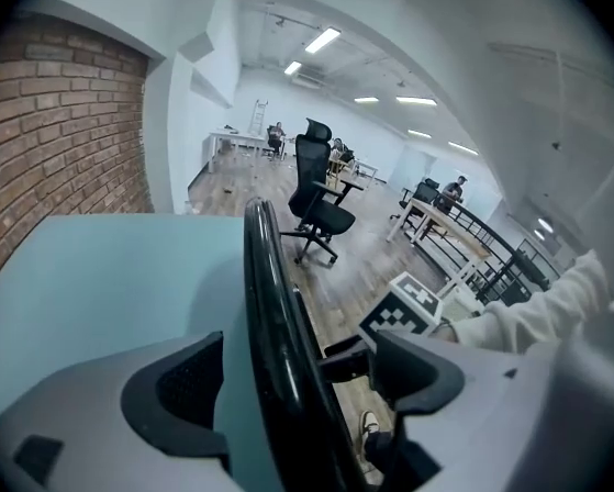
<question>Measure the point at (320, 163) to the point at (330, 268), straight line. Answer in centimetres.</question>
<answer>104.8</answer>
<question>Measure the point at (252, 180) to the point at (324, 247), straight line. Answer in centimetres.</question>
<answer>229.7</answer>
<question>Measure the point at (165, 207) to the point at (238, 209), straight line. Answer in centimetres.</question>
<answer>99.0</answer>
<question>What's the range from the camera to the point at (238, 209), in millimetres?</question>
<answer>2090</answer>
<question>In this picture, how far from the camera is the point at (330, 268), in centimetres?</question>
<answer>165.2</answer>
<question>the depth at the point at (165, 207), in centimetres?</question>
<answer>116.5</answer>
